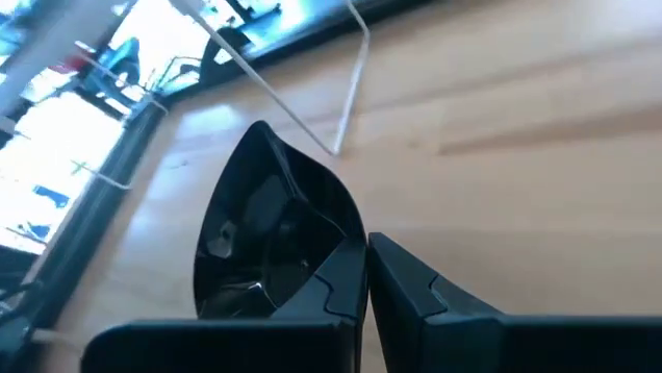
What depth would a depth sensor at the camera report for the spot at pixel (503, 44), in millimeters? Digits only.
200
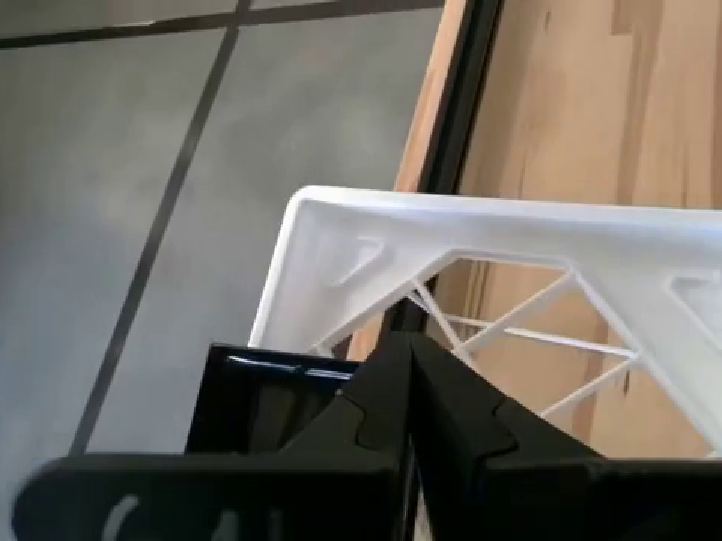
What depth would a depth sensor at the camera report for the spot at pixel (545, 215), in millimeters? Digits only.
120
